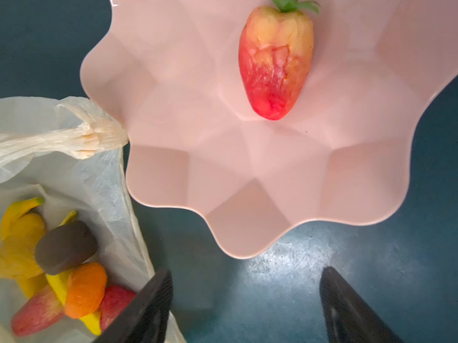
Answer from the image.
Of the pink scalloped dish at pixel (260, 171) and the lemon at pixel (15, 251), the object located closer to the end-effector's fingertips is the pink scalloped dish.
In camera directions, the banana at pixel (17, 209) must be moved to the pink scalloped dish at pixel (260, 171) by 35.0 cm right, 6.2 cm up and 13.5 cm back.
